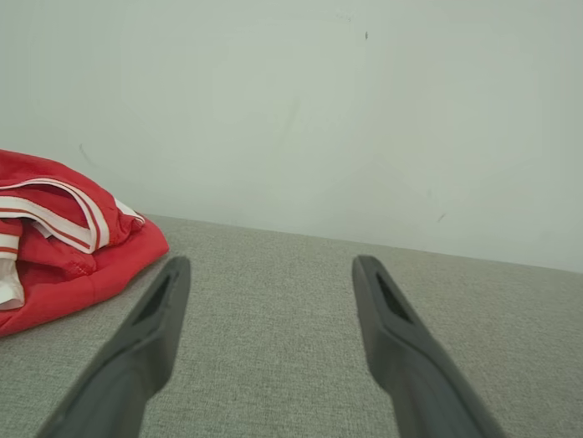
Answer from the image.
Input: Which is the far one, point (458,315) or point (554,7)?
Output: point (554,7)
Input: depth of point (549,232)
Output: about 26.3 in
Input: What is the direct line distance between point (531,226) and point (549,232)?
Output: about 1.3 in
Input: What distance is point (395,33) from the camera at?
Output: about 22.1 in
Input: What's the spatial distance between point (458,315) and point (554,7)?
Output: about 18.4 in
